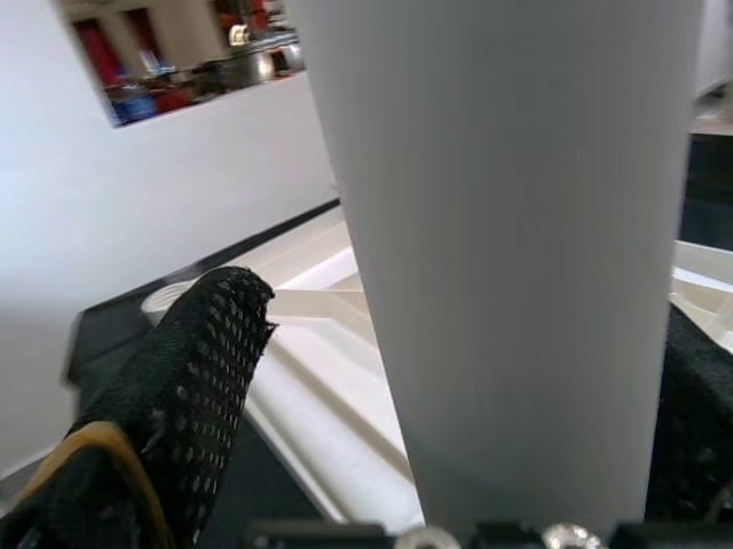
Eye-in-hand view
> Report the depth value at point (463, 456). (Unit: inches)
2.4
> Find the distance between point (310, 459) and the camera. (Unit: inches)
10.9
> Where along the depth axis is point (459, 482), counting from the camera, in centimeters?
6.3
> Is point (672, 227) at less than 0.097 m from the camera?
Yep.
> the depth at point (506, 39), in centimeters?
3.7
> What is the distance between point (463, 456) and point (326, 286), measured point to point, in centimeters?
41.3
